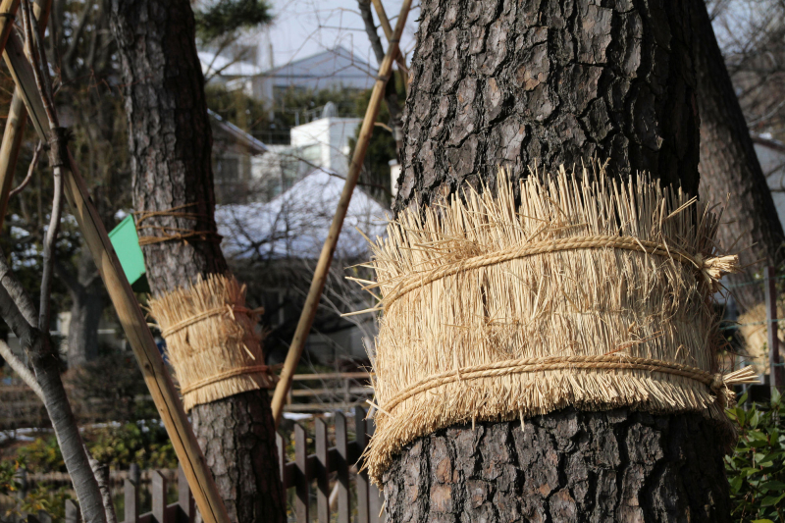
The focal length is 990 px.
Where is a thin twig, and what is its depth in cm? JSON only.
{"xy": [50, 251], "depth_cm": 275.7}
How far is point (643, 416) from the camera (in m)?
2.352
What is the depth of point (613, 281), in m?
2.338
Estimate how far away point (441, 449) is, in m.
2.464
